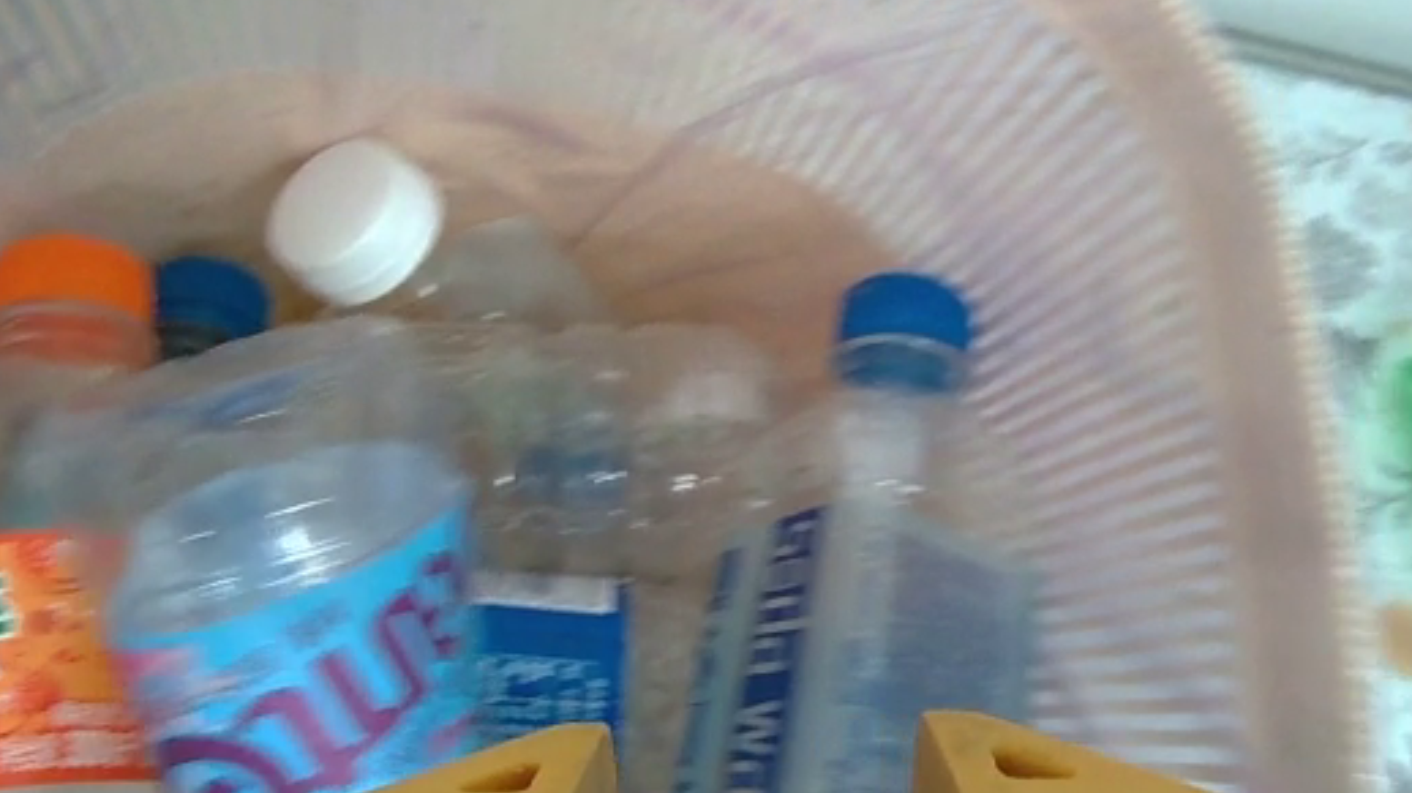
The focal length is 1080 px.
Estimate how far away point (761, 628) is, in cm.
20.4
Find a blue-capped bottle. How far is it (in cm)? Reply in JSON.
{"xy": [873, 609], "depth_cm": 19.3}
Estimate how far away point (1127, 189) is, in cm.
20.4
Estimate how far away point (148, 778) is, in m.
0.18
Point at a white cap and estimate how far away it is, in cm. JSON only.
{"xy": [358, 219], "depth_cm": 25.4}
